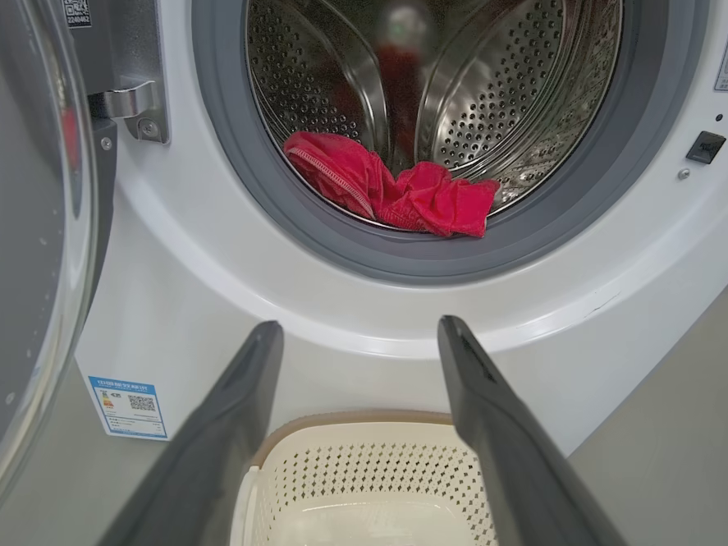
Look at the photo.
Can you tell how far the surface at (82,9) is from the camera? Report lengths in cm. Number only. 18.5
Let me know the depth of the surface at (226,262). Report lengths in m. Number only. 0.334
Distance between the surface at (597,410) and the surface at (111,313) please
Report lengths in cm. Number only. 50.4
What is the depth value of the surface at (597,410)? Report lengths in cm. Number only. 45.0
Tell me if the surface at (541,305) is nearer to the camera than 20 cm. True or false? False.
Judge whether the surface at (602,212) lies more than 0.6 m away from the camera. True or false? False.
